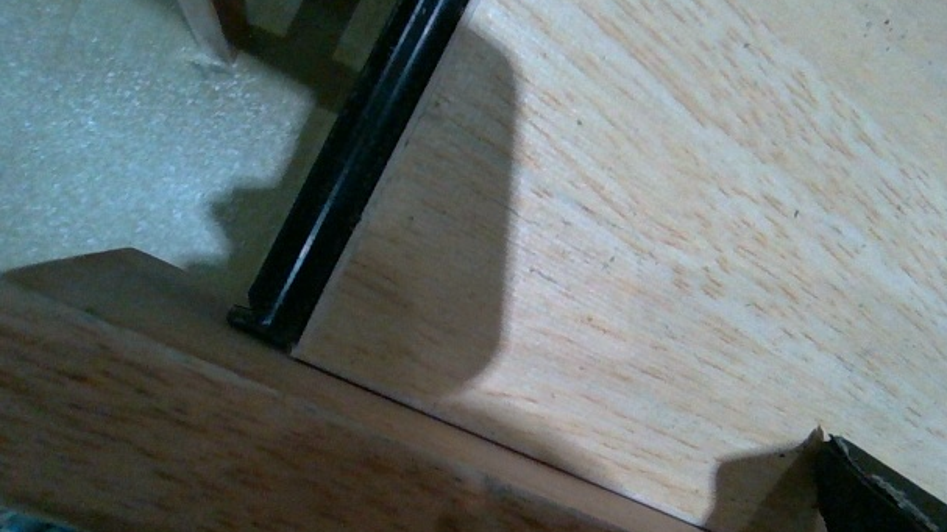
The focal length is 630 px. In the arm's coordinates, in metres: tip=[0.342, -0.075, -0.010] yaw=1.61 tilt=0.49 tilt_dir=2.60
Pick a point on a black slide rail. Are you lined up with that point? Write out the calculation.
Black slide rail: pixel (367, 127)
Where the gripper would land: (553, 467)
Offset right in the image: about -0.030 m
Offset up in the image: about 0.048 m
Image right, in the arm's axes = (cos(yaw), sin(yaw)) = (cos(1.61), sin(1.61)) = (-0.039, 0.999)
Image up, in the arm's axes = (-sin(yaw), cos(yaw)) = (-0.999, -0.039)
Move = offset right * image right + offset up * image up = -0.030 * (-0.039, 0.999) + 0.048 * (-0.999, -0.039) = (-0.047, -0.032) m
Target = tip + move = (0.342, -0.075) + (-0.047, -0.032) = (0.295, -0.107) m
Length of the move = sqrt((-0.047)^2 + (-0.032)^2) = 0.057 m
Lined up (within 0.02 m)? 0.057 >= 0.02, so no
